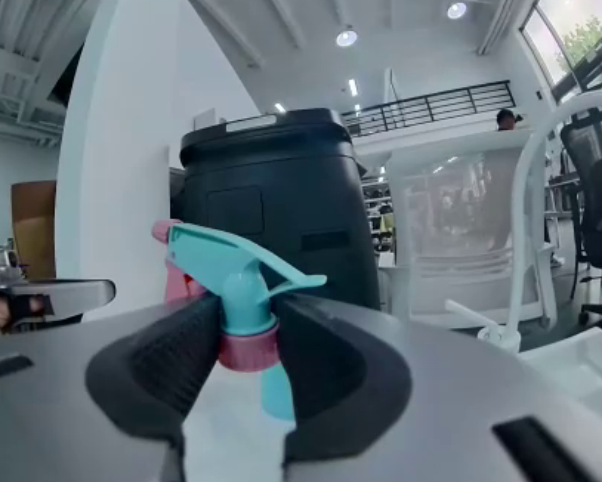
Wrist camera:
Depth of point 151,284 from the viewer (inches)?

Maybe 18.4 inches.

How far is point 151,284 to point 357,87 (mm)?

Estimated: 6678 millimetres.

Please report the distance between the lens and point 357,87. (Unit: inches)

It's about 206.8 inches away.

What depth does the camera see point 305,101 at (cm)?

Its depth is about 551.5 centimetres.

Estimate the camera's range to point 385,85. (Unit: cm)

The camera is 507.1 centimetres from point 385,85.

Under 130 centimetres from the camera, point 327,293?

Yes

